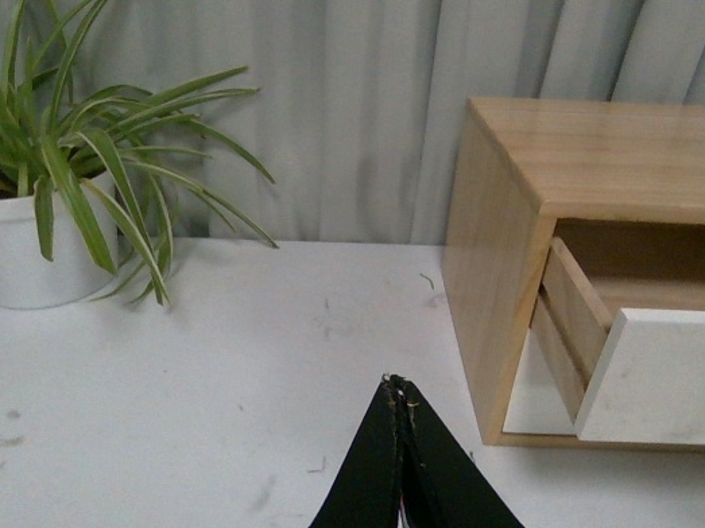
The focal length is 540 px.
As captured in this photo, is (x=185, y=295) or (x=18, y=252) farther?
(x=185, y=295)

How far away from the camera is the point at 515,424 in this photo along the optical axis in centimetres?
40.9

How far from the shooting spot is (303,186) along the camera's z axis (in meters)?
0.67

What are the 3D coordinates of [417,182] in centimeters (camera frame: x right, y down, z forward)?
(7.9, -10.0, 66.1)

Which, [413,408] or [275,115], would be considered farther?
[275,115]

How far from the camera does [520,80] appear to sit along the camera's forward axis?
583mm

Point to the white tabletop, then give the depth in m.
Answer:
(178,420), 0.436 m

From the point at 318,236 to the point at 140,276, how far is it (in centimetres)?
22.7

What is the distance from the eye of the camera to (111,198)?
19.31 inches

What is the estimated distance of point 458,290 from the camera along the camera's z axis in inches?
21.63

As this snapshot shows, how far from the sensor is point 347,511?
0.07 meters

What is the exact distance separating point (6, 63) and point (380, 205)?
1.398 ft

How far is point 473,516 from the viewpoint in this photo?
67 millimetres

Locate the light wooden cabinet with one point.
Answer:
[611, 158]

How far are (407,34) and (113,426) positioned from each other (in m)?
0.47

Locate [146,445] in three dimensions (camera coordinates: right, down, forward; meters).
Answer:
(-0.160, 0.141, 0.412)

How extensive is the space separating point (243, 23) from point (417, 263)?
1.109ft

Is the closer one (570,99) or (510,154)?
(510,154)

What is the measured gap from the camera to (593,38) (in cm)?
55.5

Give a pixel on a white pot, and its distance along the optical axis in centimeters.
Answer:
(24,252), 50.5 centimeters
